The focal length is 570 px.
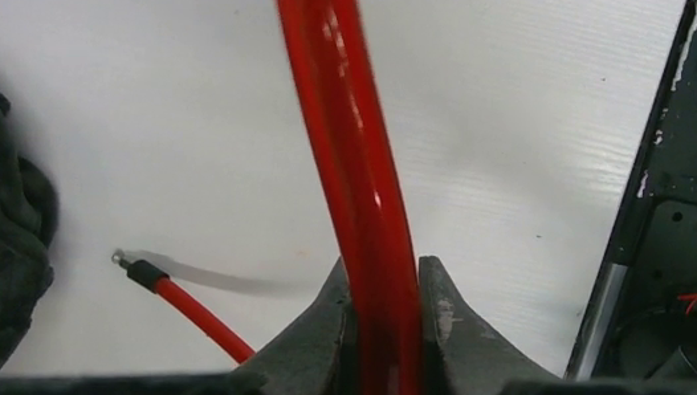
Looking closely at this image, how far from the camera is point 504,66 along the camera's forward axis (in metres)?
0.348

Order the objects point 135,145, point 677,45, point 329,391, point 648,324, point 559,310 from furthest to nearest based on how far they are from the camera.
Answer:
1. point 135,145
2. point 559,310
3. point 648,324
4. point 677,45
5. point 329,391

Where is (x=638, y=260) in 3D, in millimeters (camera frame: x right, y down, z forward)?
(188, 41, 355)

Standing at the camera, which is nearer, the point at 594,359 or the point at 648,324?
the point at 648,324

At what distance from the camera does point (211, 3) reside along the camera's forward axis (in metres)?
0.378

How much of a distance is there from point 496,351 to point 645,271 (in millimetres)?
322

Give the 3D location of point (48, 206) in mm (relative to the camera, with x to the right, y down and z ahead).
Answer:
(-214, 6, 432)

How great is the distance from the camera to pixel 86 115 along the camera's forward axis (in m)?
0.418

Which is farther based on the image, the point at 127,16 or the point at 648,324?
the point at 127,16

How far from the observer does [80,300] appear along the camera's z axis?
46.1 cm

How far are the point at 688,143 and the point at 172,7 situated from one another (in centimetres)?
33.9

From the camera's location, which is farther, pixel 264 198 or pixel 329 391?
pixel 264 198

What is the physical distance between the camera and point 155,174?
16.48 inches

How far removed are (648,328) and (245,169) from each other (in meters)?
0.285

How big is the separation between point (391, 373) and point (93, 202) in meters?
0.387

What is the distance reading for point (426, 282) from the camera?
0.394ft

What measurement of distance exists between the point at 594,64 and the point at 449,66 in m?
0.088

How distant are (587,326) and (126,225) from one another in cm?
33.8

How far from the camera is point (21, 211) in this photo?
0.404m

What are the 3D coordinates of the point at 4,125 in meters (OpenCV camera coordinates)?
(-0.229, -0.048, 0.404)

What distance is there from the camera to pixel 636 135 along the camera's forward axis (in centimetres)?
34.1

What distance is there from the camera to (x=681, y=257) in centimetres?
34.8

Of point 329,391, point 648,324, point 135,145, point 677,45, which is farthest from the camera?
point 135,145
